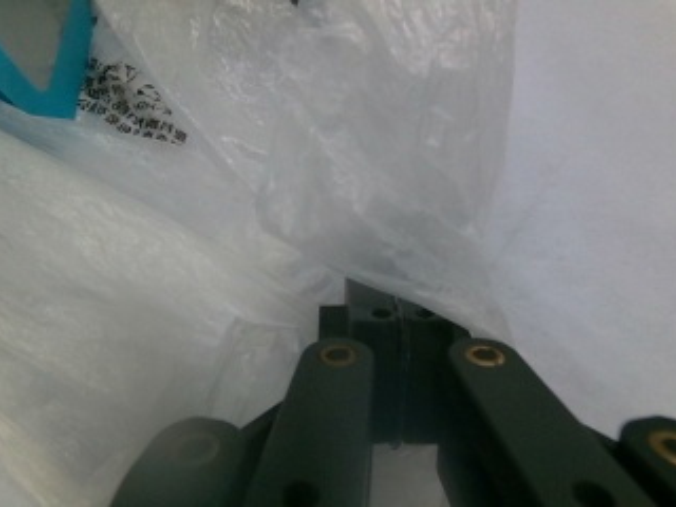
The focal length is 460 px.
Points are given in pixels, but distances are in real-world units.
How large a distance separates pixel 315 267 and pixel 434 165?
0.150ft

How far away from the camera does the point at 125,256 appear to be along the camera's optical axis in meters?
0.088

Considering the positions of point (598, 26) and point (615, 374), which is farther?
point (598, 26)

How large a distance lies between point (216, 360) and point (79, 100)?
62 mm

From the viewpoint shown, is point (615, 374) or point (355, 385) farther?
point (615, 374)

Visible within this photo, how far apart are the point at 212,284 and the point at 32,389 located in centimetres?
3.5

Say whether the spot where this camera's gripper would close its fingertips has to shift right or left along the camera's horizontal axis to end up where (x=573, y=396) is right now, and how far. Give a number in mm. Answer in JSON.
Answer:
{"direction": "right", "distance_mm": 50}

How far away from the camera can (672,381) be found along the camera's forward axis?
4.79 inches

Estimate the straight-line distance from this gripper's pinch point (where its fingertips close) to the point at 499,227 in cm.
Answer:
3.8

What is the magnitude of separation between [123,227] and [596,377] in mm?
119

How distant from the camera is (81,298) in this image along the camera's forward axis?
0.276ft

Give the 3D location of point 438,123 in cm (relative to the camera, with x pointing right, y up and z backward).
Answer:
(2.8, 3.6, -12.9)

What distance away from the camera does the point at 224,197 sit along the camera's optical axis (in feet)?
0.323

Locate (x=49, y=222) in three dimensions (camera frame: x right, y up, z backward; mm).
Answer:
(-55, 6, -87)

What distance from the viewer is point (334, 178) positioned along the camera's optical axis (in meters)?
0.113

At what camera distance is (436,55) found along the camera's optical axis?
140mm

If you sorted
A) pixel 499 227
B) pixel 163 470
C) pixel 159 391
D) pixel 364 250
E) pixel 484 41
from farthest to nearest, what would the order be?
pixel 484 41 > pixel 499 227 > pixel 364 250 > pixel 159 391 > pixel 163 470

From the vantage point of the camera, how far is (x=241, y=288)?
0.302 ft

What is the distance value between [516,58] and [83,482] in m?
0.166

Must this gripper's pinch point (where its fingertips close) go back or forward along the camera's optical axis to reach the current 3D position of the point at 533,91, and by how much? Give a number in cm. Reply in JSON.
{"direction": "forward", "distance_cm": 3.9}

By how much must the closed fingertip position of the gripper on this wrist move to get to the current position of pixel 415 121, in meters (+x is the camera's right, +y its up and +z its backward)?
(0.012, 0.043, -0.015)

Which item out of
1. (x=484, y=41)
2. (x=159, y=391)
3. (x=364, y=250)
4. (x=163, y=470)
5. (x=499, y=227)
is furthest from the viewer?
(x=484, y=41)

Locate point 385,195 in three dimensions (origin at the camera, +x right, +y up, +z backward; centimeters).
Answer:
(1.2, 1.4, -11.3)

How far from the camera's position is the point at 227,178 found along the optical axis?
0.101 metres

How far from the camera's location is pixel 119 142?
96 millimetres

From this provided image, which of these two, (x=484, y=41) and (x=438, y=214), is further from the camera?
(x=484, y=41)

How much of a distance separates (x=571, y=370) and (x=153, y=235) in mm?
106
